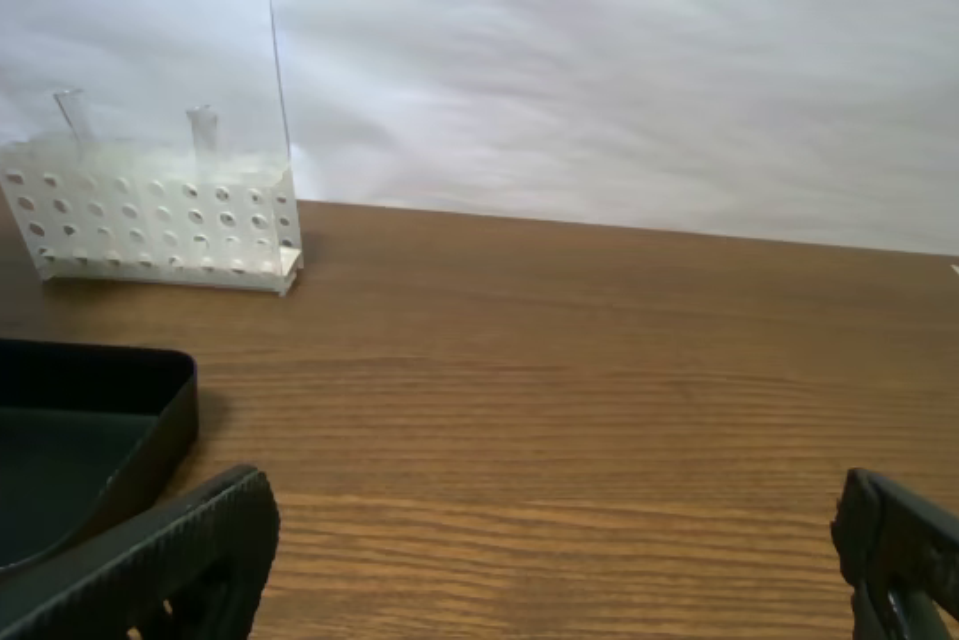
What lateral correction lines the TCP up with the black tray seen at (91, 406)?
left by 27.1 cm
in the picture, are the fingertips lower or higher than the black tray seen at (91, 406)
lower
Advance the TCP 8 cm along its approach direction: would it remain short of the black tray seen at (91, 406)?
yep
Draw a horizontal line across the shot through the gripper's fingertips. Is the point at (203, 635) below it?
yep
